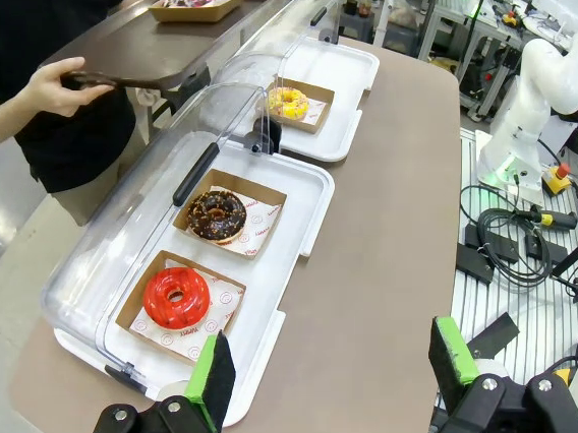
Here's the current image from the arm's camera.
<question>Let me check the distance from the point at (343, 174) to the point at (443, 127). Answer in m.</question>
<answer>about 0.321m</answer>
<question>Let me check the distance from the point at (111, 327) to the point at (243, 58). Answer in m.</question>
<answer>about 0.489m</answer>
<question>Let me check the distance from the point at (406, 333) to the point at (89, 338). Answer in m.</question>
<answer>about 0.429m</answer>
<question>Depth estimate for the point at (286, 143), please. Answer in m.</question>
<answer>about 0.687m</answer>
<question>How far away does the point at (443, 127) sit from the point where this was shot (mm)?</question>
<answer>about 812mm</answer>
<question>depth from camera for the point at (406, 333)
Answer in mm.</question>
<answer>about 516mm</answer>
